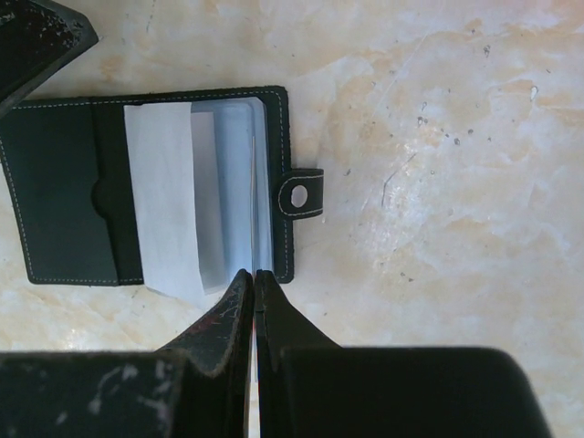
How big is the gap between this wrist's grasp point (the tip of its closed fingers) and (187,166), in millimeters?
58

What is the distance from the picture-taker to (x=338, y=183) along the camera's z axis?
0.677ft

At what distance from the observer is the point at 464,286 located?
0.718 feet

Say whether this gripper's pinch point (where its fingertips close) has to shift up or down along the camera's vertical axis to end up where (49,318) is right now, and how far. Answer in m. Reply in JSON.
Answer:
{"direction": "down", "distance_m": 0.042}

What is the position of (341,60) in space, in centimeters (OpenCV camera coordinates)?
(2.3, -7.6, 19.0)

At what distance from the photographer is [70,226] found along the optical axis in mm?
213

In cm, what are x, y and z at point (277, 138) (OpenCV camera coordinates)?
(-0.7, -4.0, 19.7)

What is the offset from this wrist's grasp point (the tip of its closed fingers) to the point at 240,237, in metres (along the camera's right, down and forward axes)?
(-0.014, -0.012, 0.056)

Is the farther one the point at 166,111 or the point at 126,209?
the point at 126,209

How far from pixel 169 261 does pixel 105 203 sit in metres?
0.053

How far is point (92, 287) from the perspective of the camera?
230 millimetres

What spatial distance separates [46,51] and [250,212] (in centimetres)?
11.2

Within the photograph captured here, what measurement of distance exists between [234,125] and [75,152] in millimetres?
87

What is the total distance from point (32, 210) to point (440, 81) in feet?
0.745

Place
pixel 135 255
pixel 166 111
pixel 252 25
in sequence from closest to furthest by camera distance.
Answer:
pixel 166 111
pixel 252 25
pixel 135 255

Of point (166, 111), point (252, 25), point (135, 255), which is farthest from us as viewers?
point (135, 255)

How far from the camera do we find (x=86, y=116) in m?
0.194

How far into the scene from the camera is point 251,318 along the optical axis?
0.098m

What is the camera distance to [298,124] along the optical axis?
199 mm

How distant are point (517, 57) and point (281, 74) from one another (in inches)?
4.30

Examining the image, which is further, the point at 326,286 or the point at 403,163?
the point at 326,286

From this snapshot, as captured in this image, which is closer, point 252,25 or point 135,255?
point 252,25

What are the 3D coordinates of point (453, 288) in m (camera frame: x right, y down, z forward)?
(0.088, 0.038, 0.219)

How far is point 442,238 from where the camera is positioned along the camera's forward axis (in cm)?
21.2

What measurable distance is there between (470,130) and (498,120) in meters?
0.013

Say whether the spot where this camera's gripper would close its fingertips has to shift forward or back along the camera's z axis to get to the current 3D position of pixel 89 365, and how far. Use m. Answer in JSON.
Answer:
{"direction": "back", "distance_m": 0.117}

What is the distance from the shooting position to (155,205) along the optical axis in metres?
0.186
